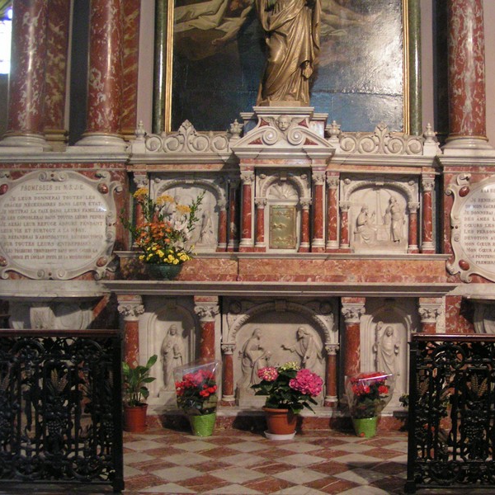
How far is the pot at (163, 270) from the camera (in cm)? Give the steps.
Endpoints: (145, 271), (180, 272)
Real size: about 24.7 cm
Apparent size = sqrt((180 - 145)^2 + (272 - 271)^2) = 35 px
Focal length: about 720 px
Depth = focal length * real size / apparent size = 720 * 24.7 / 35 = 508.1 cm
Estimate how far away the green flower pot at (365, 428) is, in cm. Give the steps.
Endpoints: (352, 422), (378, 422)
Real size: about 16.4 cm
Apparent size = 378 - 352 = 26 px
Depth = focal length * real size / apparent size = 720 * 16.4 / 26 = 454.2 cm
